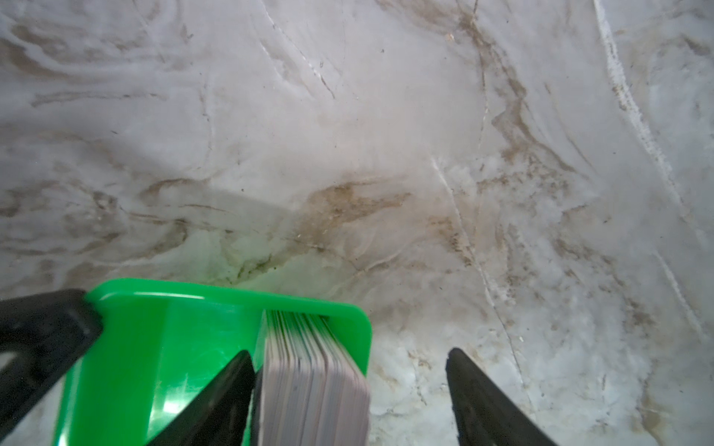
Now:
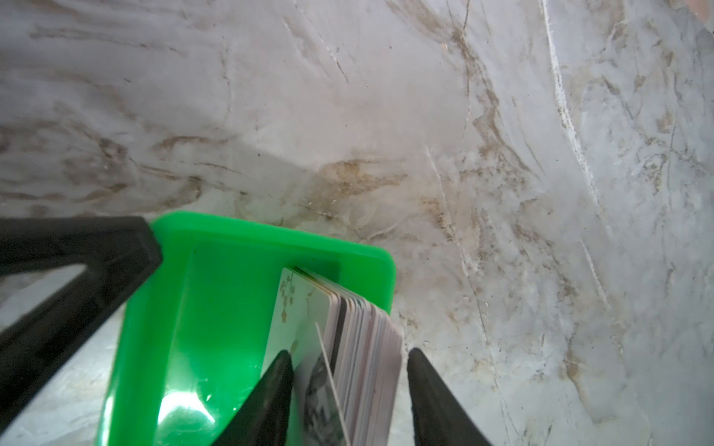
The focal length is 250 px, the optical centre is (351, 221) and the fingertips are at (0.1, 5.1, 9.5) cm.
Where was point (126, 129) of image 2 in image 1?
[116, 180]
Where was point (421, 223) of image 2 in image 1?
[430, 248]
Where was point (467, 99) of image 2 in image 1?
[483, 95]
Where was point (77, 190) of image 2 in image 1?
[77, 242]
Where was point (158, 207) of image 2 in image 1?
[148, 253]
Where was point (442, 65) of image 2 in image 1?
[448, 60]
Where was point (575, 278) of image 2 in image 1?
[649, 302]
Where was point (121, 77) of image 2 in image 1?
[108, 130]
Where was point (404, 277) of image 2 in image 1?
[412, 311]
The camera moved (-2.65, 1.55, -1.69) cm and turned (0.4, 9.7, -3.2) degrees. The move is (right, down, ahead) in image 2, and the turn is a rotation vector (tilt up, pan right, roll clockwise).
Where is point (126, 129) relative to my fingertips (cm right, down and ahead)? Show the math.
Match in image 1: (116, 180)
Lens distortion: small
Without the rotation = (116, 180) rotated by (-0.4, -9.7, 3.2) degrees = (24, 156)
Shift in x = 24 - 126 = -102 px
Pixels from centre = 24 - 351 = -327 px
Depth = (focal length × move right - pixels from centre × move ahead) / shift = (250 × (-2.65) - (-327) × (-1.69)) / (-102) = (-662.5 - 552.63) / (-102) = -1215.13 / (-102) = 11.9 cm
Right of the camera ≈ -10.7 cm
Down from the camera ≈ -4.1 cm
From the fingertips = (right, down, depth) - fingertips = (-10.7, -4.1, 11.9) - (0.1, 5.1, 9.5) = (-10.8, -9.2, 2.4) cm
Would closing now pinch that exact spot? no
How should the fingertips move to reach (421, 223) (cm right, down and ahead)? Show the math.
Match in image 1: (430, 248)
Lens distortion: small
Without the rotation = (430, 248) rotated by (-0.4, -9.7, 3.2) degrees = (384, 252)
Shift in x = 384 - 421 = -37 px
Pixels from centre = 384 - 351 = 33 px
Depth = (focal length × move right - pixels from centre × move ahead) / shift = (250 × (-2.65) - 33 × (-1.69)) / (-37) = (-662.5 - (-55.77)) / (-37) = -606.73 / (-37) = 16.4 cm
Right of the camera = (x - centre x) × depth / focal length = (421 - 351) × 16.4 / 250 = 4.6 cm
Down from the camera = (y - centre y) × depth / focal length = (223 - 221) × 16.4 / 250 = 0.1 cm
From the fingertips = (right, down, depth) - fingertips = (4.6, 0.1, 16.4) - (0.1, 5.1, 9.5) = (4.5, -5.0, 6.9) cm
Would closing now pinch that exact spot? no
